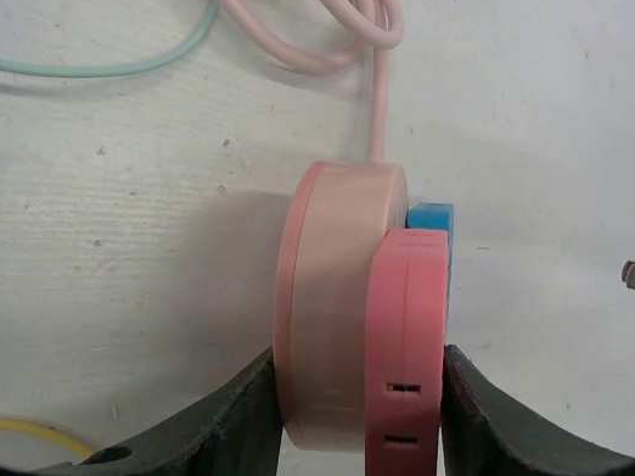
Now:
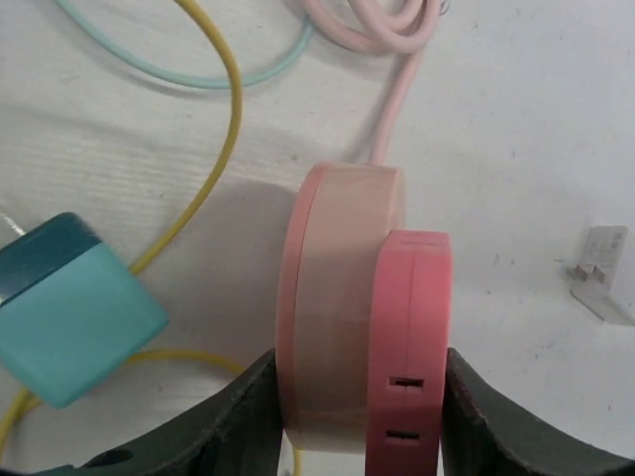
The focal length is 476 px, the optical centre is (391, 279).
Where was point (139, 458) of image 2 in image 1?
on the gripper
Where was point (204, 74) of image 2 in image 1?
out of view
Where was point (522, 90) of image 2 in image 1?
[412, 58]
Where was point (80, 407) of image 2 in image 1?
out of view
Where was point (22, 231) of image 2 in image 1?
out of view
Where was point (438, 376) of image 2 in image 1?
on the gripper
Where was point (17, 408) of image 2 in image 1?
out of view
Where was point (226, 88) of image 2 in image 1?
out of view
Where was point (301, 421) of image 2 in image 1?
on the gripper
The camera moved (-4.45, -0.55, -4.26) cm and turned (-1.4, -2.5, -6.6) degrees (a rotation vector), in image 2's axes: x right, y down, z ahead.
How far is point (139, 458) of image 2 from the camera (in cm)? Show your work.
Same point in image 1: it moves with the camera, so can't triangulate
Depth ≈ 7.2 cm
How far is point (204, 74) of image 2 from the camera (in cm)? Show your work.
Same point in image 1: out of view, so can't triangulate
Depth ≈ 18.1 cm
